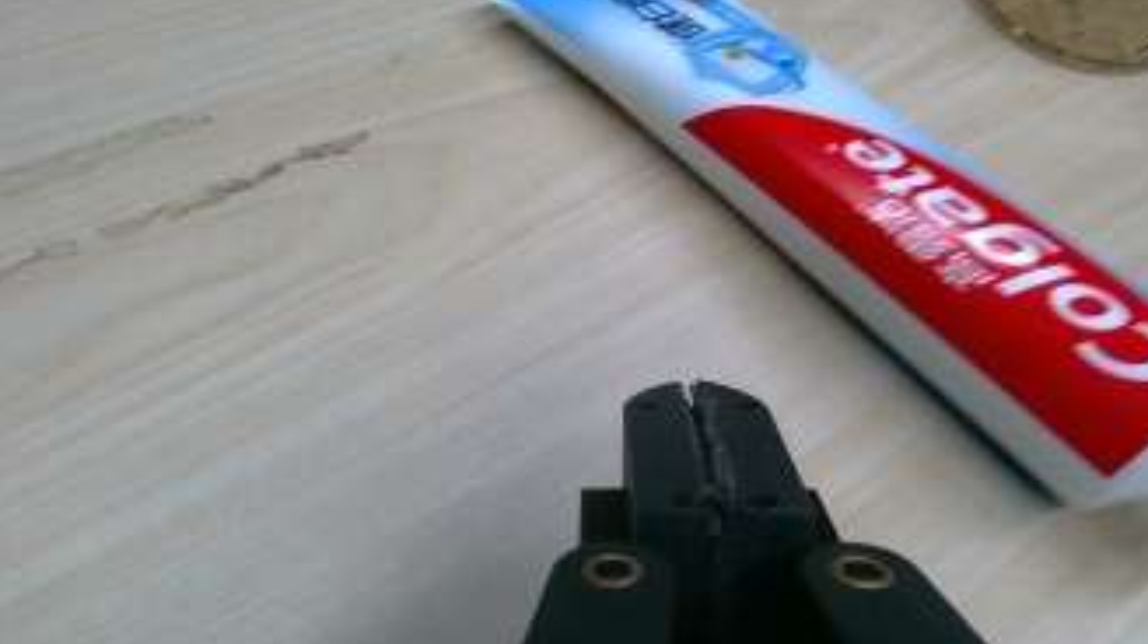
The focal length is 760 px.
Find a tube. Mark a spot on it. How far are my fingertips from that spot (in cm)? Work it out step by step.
Where the fingertips would meet: pixel (687, 446), depth ~ 11.4 cm
Tube: pixel (932, 239), depth ~ 14.0 cm
Ahead = object depth - fingertip depth = 14.0 - 11.4 = 2.6 cm
Right of the fingertips ~ 4.7 cm
Down from the fingertips ~ -3.6 cm
Distance = sqrt(ahead**2 + right**2 + down**2) = sqrt(2.6**2 + 4.7**2 + (-3.6)**2) = 6.5 cm
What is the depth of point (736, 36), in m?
0.177
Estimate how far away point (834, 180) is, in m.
0.149
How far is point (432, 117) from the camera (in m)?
0.184
